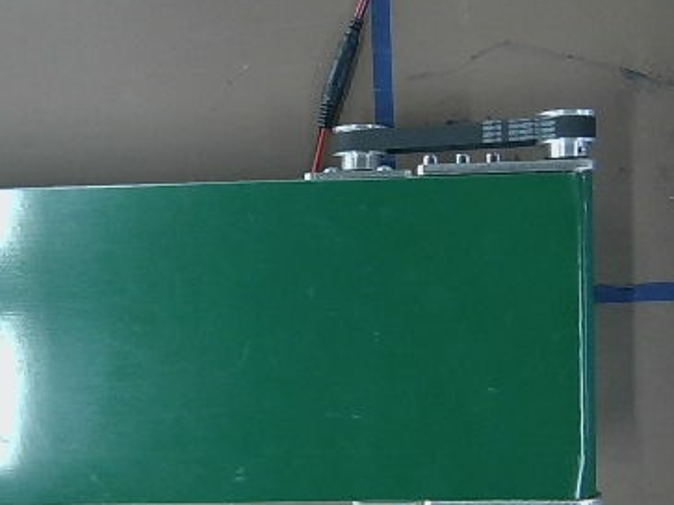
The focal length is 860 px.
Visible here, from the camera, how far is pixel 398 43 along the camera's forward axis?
46.1 centimetres

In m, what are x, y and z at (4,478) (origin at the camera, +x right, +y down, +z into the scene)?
(-0.157, 0.106, 0.400)

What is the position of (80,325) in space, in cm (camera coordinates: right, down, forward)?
(-12.0, 3.4, 40.1)

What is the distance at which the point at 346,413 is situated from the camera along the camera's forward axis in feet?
1.292

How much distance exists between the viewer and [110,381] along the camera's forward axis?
1.311 feet

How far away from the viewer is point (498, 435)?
0.390 meters

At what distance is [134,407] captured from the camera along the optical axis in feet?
1.308

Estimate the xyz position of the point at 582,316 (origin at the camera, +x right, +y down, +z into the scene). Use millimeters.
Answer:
(111, 29, 390)

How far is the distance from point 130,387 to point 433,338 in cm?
14.3

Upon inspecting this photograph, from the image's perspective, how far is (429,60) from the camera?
0.461 metres

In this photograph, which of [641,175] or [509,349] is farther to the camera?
[641,175]

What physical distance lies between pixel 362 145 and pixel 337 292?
2.86 inches

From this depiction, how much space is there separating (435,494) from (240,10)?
269 mm

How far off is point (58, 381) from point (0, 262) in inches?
2.44

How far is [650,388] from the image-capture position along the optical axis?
0.459 m

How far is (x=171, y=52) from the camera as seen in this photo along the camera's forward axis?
46.5 centimetres

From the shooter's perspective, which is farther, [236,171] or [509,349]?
[236,171]

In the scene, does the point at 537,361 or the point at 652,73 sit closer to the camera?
the point at 537,361

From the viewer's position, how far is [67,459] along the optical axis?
0.399 m

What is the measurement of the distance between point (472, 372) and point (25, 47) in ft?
0.965

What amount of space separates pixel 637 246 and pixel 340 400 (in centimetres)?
18.5
